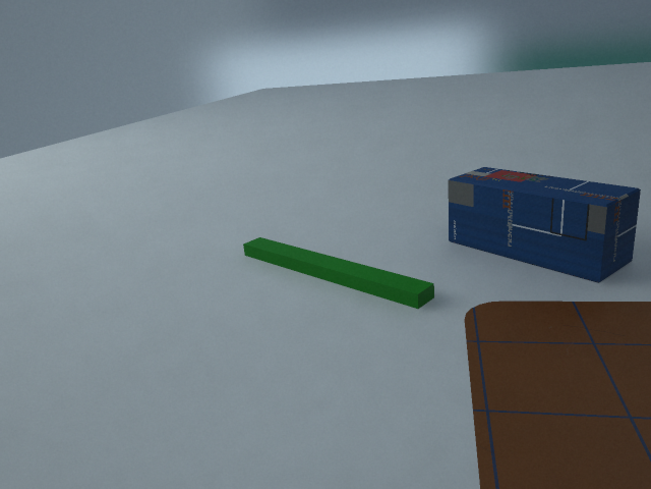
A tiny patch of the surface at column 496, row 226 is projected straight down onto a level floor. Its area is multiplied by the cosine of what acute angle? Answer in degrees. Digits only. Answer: 90
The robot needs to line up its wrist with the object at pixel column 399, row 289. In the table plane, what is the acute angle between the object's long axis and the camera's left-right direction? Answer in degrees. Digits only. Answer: 43
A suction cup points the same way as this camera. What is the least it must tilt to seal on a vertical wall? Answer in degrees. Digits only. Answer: 21
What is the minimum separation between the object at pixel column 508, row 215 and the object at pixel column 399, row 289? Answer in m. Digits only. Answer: 0.055
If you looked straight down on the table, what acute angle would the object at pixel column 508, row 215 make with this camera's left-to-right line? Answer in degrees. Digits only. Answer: 51
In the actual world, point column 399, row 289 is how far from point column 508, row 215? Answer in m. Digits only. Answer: 0.070
